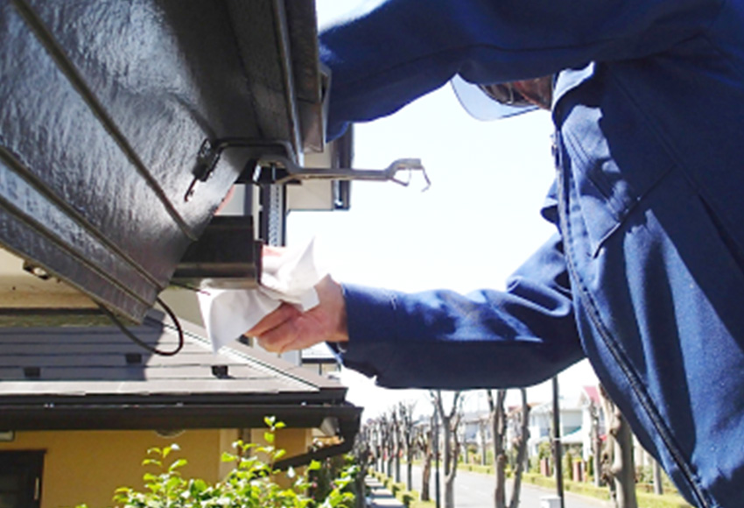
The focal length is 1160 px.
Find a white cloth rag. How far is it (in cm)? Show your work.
Position in the image: (262, 299)
Opposite edges: (206, 327), (314, 264)
Span in pixels = sqrt((314 - 206)^2 + (327 - 264)^2) = 125 px
Real span: about 15.0 cm
Distance from the camera = focal length * real span / span in pixels = 1160 * 15.0 / 125 = 139.2 cm
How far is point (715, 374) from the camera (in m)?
1.204
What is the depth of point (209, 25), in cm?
108.4
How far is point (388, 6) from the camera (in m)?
1.223
